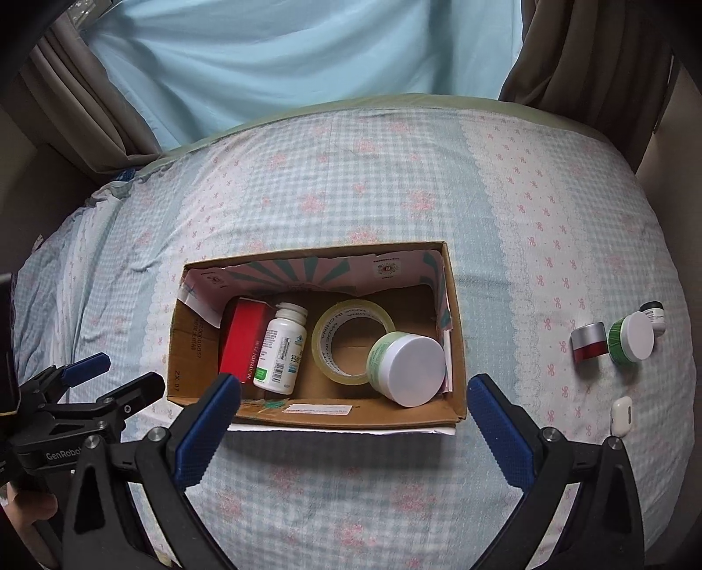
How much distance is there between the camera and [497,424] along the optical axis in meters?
0.08

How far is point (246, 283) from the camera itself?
12.67 inches

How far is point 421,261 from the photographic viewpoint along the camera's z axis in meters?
0.27

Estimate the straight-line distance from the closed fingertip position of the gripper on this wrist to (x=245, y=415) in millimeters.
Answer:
153

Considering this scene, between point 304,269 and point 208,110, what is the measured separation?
34.89 inches

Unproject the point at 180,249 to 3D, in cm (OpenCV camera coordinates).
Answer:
(-33.2, -9.9, 44.0)

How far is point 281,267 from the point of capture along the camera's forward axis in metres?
0.29

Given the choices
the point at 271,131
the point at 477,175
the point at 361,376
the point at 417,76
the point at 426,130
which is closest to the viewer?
the point at 361,376

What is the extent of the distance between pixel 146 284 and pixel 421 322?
1.701 feet

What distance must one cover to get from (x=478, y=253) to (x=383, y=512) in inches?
13.95

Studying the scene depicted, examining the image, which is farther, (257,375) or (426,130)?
(426,130)

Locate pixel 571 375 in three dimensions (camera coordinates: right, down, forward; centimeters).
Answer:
(28.9, 9.8, 25.5)

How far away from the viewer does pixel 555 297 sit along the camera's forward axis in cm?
28.9

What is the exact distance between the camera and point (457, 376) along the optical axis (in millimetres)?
207

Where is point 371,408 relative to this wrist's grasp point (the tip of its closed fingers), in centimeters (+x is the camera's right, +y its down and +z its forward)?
(1.8, 6.7, 11.3)

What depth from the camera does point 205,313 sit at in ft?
1.05

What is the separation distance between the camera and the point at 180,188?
0.51 metres

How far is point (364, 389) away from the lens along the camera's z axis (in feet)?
0.99

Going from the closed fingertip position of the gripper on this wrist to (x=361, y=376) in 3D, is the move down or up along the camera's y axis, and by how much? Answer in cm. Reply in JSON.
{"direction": "down", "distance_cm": 4.3}

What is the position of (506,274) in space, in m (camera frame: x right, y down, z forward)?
(0.205, -0.035, 0.314)

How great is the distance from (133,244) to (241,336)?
0.48 m

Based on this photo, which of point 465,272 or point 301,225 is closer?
point 465,272

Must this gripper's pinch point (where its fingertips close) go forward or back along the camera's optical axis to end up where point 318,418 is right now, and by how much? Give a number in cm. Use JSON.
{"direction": "forward", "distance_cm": 9.3}

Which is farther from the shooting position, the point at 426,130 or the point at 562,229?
the point at 426,130

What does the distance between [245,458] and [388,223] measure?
38.2cm

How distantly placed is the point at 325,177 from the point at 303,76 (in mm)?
518

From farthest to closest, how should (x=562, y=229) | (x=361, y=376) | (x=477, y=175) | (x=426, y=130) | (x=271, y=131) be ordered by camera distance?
1. (x=271, y=131)
2. (x=426, y=130)
3. (x=477, y=175)
4. (x=562, y=229)
5. (x=361, y=376)
